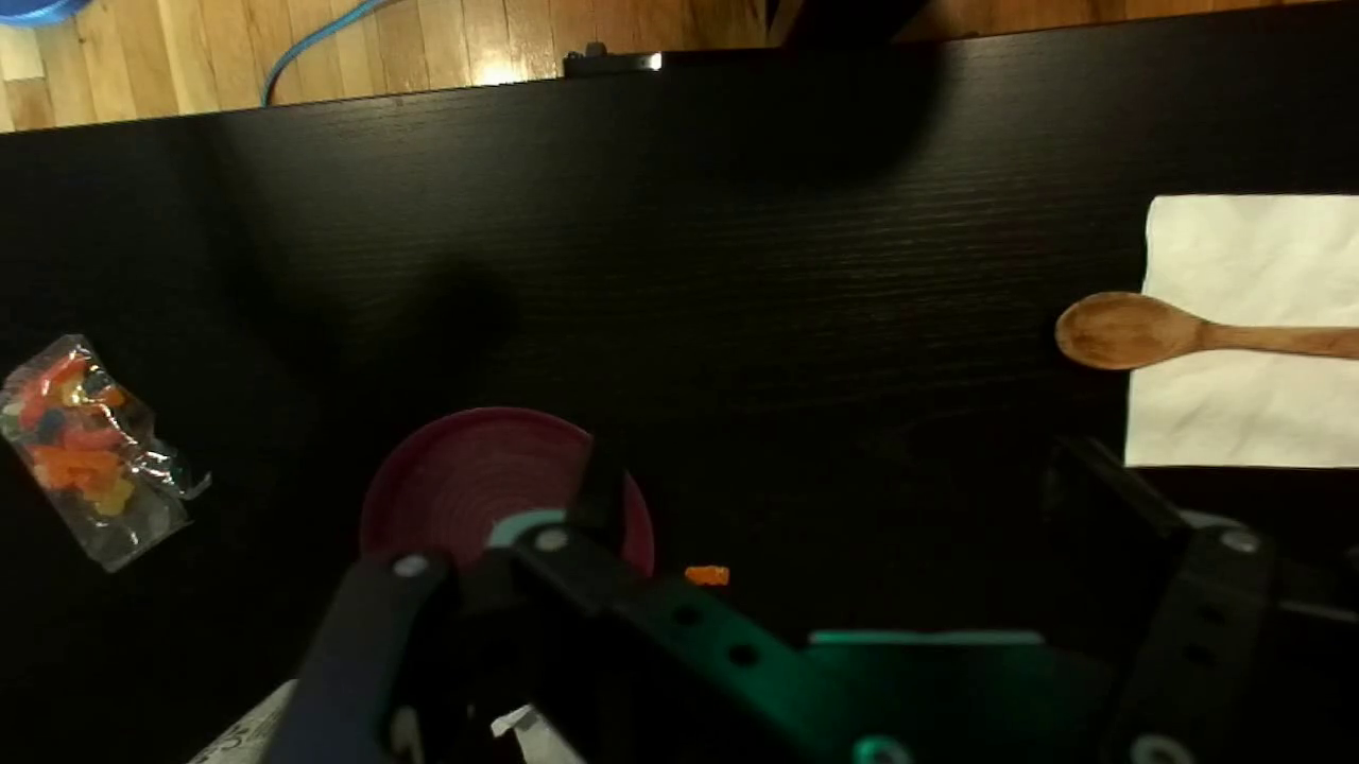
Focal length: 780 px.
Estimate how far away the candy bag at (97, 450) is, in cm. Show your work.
Real size ≈ 14.1 cm
Opposite edges: (27, 361), (166, 537)
Apparent size = √((166 − 27)² + (537 − 361)²) = 224 px
Depth = focal length × real size ÷ apparent size = 780 × 14.1 ÷ 224 = 49.1 cm
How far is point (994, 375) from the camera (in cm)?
48.2
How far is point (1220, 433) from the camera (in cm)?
48.3
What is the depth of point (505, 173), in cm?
46.7
